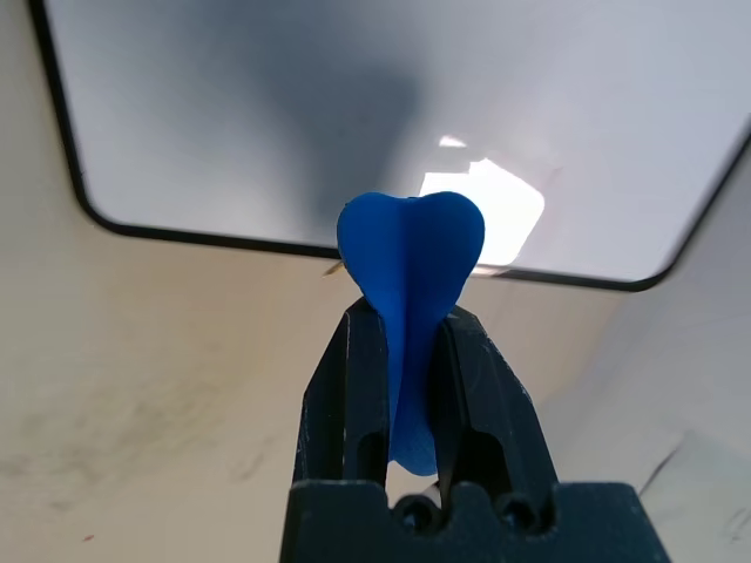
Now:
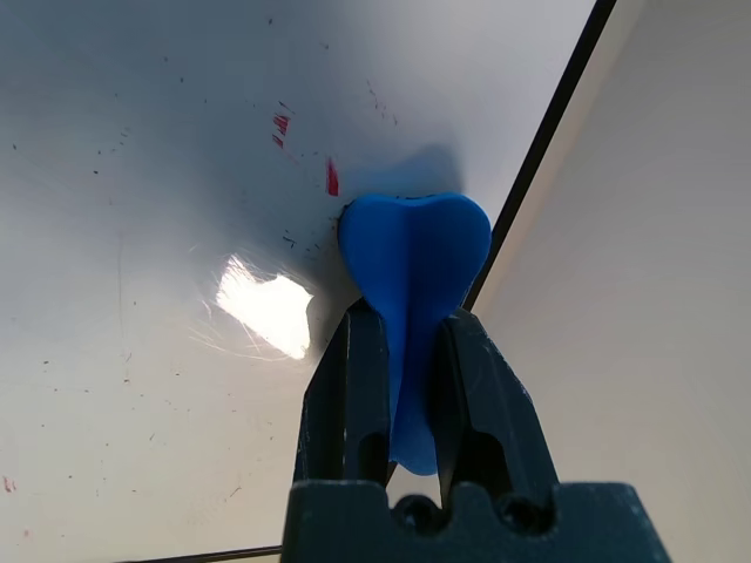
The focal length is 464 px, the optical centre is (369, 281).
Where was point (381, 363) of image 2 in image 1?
on the gripper
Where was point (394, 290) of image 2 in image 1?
moved
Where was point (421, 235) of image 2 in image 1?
moved
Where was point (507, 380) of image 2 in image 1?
on the gripper
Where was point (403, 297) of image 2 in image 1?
moved
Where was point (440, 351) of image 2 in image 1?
on the gripper
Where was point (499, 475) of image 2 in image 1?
on the gripper
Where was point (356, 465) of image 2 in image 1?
on the gripper
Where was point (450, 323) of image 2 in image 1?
on the gripper
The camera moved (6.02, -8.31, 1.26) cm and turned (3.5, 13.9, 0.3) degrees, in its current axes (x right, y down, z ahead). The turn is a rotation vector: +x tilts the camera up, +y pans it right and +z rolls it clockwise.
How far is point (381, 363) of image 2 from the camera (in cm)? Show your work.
Same point in image 1: it moves with the camera, so can't triangulate
Estimated depth ≈ 9.2 cm
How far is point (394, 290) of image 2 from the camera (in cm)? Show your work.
Same point in image 1: it moved, so can't triangulate
Estimated depth ≈ 10.8 cm
